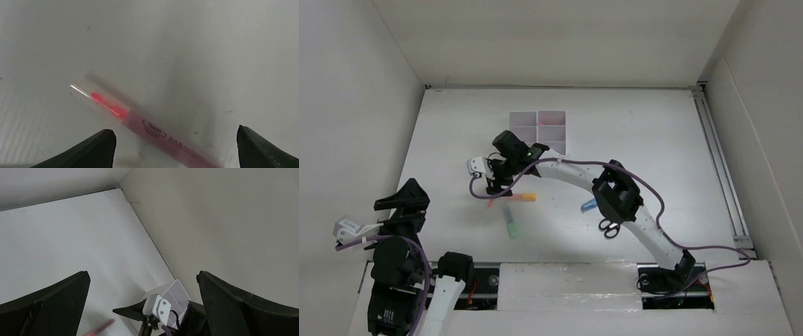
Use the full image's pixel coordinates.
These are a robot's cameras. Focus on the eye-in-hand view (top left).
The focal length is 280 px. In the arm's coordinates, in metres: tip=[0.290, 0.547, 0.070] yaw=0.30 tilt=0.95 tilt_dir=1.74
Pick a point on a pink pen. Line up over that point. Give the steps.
Pink pen: pixel (152, 132)
Going straight down, the gripper lands at: (168, 131)
Gap right in the picture ≈ -0.011 m
Gap up in the picture ≈ -0.001 m
Picture right, in the arm's axes = (cos(yaw), sin(yaw)) = (cos(0.30), sin(0.30)) = (0.955, 0.296)
Picture up, in the arm's axes = (-sin(yaw), cos(yaw)) = (-0.296, 0.955)
Move = gap right × picture right + gap up × picture up = -0.011 × (0.955, 0.296) + (-0.001) × (-0.296, 0.955) = (-0.010, -0.004) m
New position = tip + move = (0.290, 0.547) + (-0.010, -0.004) = (0.280, 0.543) m
Length of the move = √((-0.010)² + (-0.004)²) = 0.011 m
Lined up before the move (within 0.02 m)? 0.011 < 0.02, so yes
